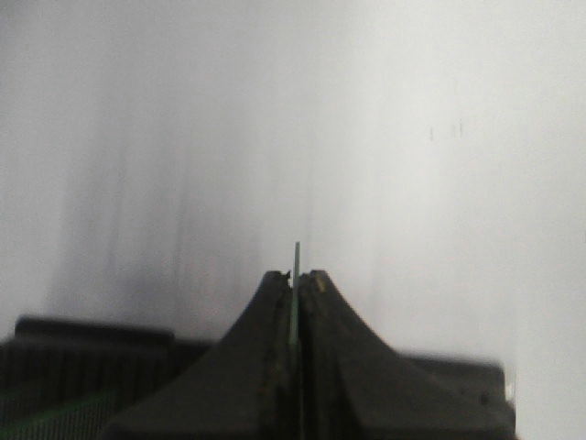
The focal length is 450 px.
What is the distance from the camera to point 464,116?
0.269 meters

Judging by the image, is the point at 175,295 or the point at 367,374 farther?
the point at 175,295

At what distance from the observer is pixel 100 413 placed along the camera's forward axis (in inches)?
8.45

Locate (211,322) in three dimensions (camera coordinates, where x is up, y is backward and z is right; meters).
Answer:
(-0.070, -0.259, -0.047)

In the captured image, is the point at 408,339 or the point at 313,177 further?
the point at 313,177

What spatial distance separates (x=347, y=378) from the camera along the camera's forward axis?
6.7cm

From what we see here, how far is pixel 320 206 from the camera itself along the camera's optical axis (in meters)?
0.267

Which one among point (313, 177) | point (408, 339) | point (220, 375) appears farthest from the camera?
point (313, 177)

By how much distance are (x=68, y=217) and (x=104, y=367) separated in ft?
0.321

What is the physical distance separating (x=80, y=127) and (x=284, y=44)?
140 mm

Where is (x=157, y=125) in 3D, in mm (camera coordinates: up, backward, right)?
(47, -284, -86)

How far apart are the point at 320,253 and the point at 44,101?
204 mm

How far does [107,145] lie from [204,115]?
6.4 cm

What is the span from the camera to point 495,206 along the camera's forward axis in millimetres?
258

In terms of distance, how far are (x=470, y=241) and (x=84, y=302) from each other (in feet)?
0.742

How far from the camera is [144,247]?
0.270m

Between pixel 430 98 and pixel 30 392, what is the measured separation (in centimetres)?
26.8

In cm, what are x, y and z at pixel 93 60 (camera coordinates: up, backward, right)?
(9.1, -29.5, -13.1)

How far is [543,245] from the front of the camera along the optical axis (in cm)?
25.2

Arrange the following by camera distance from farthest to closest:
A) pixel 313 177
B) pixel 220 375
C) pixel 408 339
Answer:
pixel 313 177, pixel 408 339, pixel 220 375

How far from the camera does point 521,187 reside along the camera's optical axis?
0.848ft

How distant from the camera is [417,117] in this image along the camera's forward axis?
0.891 ft

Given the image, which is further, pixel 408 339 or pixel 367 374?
pixel 408 339
